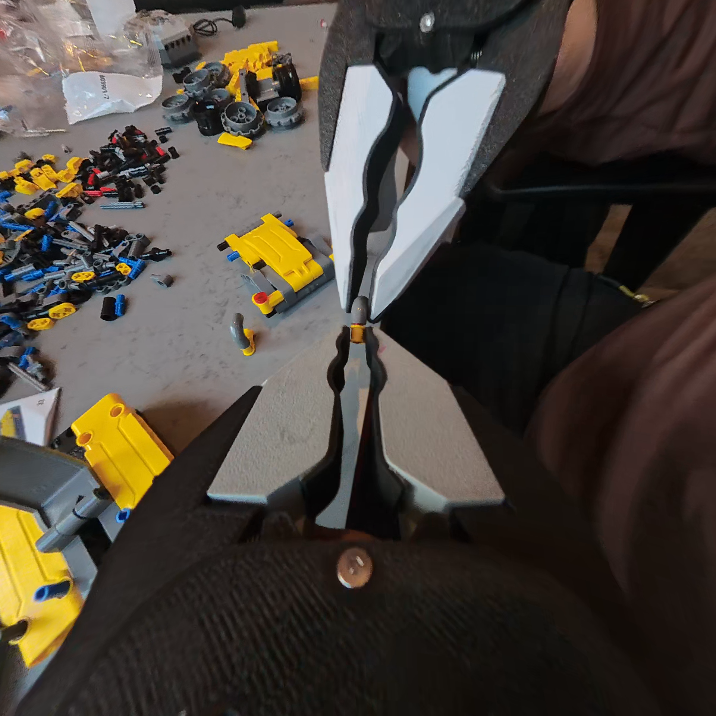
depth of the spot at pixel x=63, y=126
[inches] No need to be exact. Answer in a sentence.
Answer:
The spot at pixel x=63, y=126 sits 14 in from the camera.
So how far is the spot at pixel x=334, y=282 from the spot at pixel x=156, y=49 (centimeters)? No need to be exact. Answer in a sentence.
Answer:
As the crow flies, the spot at pixel x=334, y=282 to the spot at pixel x=156, y=49 is 43 cm.
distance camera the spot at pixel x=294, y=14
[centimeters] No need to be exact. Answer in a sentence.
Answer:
The z-distance from the camera to the spot at pixel x=294, y=14 is 45 cm.
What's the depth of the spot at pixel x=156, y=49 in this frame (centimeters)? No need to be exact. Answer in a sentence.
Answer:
Seen from the camera, the spot at pixel x=156, y=49 lies at a depth of 37 cm.
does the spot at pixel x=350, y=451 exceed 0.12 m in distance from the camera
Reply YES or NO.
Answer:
YES
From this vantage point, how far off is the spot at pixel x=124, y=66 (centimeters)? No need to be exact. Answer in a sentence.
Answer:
The range from the camera to the spot at pixel x=124, y=66 is 36 cm.
